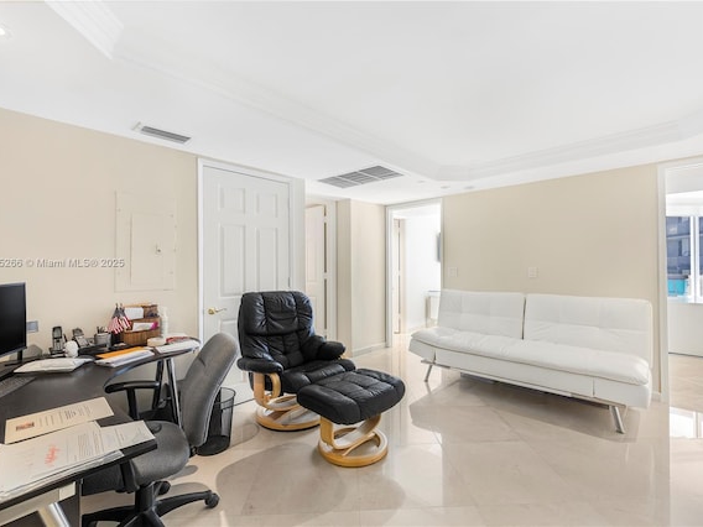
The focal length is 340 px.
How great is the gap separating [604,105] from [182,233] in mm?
3422

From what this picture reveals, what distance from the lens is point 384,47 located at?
1.79 meters

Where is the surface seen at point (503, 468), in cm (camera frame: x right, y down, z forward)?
(99, 134, 221)

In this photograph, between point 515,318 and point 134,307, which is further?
point 515,318

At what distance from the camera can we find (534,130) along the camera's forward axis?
2842 mm

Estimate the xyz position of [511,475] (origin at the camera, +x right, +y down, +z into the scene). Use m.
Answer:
(1.01, 1.33, 2.12)

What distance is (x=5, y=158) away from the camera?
2199mm

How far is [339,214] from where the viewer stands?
508 centimetres

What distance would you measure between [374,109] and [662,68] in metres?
1.74

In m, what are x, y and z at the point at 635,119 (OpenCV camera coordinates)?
(2.22, -1.13, 2.61)

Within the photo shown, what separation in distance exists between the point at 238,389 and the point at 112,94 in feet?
8.57

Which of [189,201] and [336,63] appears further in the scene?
[189,201]

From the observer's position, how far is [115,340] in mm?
2483

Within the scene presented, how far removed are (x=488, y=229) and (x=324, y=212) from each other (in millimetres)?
2306

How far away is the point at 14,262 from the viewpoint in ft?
7.26

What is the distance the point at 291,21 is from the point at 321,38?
0.17 meters

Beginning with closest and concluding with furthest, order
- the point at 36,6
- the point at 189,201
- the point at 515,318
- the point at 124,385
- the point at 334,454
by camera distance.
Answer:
the point at 36,6 → the point at 124,385 → the point at 334,454 → the point at 189,201 → the point at 515,318

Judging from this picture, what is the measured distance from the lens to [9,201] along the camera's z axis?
220cm

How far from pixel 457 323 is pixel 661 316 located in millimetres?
1932

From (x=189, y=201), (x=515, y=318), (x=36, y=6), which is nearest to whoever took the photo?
(x=36, y=6)

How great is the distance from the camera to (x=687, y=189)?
13.6 feet

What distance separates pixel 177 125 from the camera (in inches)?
98.9

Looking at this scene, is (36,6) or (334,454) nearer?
(36,6)
